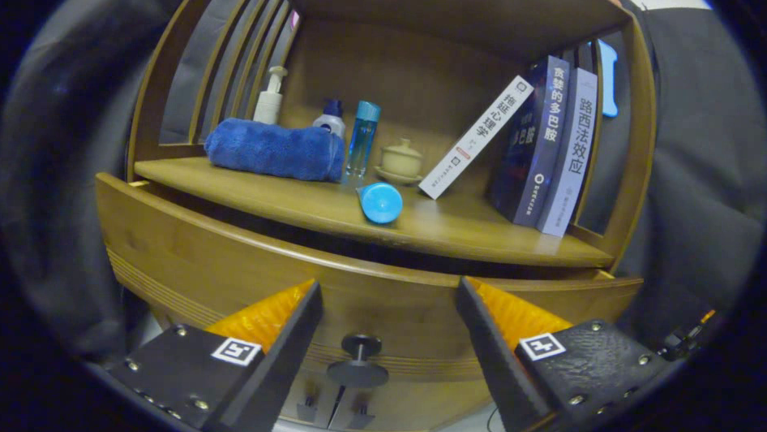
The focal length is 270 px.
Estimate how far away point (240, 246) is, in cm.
13.6
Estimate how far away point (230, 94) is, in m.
0.328
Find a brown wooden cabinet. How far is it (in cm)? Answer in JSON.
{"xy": [206, 263], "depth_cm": 13.6}
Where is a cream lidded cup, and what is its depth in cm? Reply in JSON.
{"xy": [401, 159], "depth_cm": 41.6}
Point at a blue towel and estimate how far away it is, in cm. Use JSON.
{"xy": [273, 150], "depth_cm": 27.1}
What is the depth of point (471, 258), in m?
0.196
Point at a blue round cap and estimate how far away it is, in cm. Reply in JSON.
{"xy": [380, 203], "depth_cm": 20.1}
